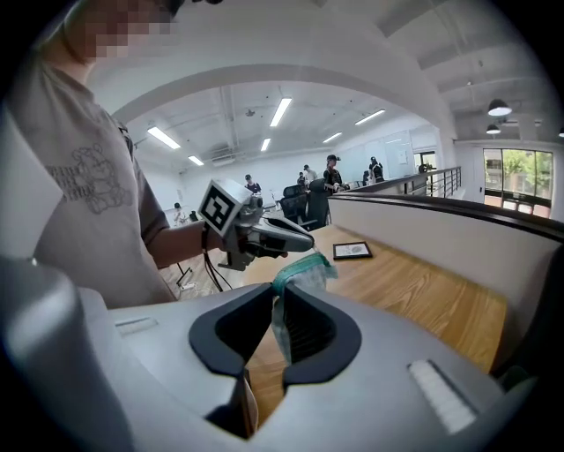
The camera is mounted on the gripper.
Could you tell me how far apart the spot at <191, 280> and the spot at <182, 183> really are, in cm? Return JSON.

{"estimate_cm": 462.8}

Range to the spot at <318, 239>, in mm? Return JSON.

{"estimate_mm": 950}

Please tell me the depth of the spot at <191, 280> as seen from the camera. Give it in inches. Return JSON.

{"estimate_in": 81.2}

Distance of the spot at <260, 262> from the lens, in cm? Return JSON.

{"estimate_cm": 82.9}

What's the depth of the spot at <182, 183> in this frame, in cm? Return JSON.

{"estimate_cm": 483.3}

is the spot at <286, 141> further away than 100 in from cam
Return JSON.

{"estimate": true}

